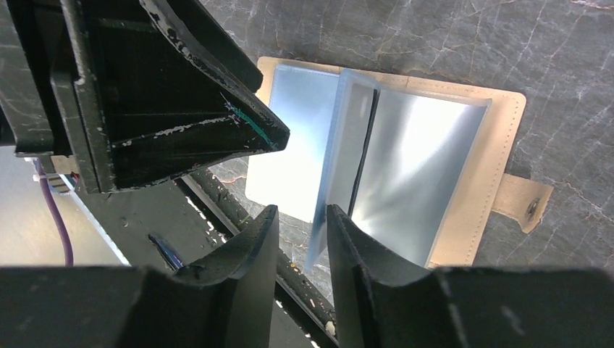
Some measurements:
### I want to know how far the surface at (101, 214) is from the camera. Use centimeters.
32.1

### is the surface at (501, 213) further away than 40 centimeters from cam
no

### What's the distance from my viewpoint to the surface at (556, 167)? Use centimeters.
15.6

